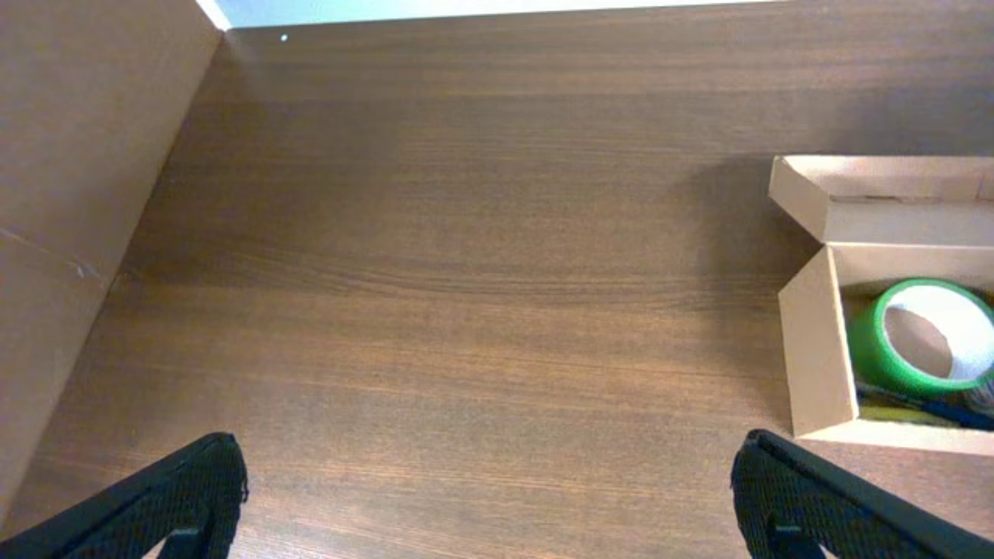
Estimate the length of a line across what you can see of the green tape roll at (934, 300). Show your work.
Real size: about 9.4 cm
Opposite edges: (921, 280), (921, 395)
Size in the image = 395 - 280 = 115 px
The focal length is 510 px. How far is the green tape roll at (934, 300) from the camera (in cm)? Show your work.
Distance from the camera = focal length * real size / size in the image = 510 * 9.4 / 115 = 41.7 cm
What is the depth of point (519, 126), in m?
0.600
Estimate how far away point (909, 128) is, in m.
0.527
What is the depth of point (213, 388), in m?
0.517
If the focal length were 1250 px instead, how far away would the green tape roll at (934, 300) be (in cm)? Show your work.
Distance from the camera = focal length * real size / size in the image = 1250 * 9.4 / 115 = 102.2 cm
